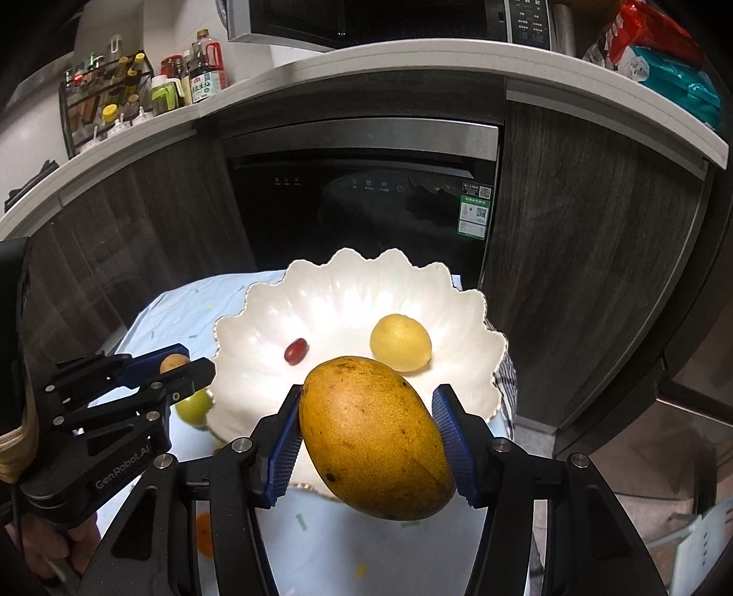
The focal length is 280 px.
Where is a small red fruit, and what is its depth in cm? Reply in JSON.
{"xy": [295, 350], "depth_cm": 30.0}
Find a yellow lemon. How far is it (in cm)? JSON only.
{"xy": [400, 342], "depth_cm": 25.9}
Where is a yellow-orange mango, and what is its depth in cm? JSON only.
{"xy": [375, 440], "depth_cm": 8.5}
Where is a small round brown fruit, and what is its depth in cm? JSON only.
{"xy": [173, 364], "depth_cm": 14.2}
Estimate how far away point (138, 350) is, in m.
0.334
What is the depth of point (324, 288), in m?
0.349
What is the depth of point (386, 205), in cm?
44.7
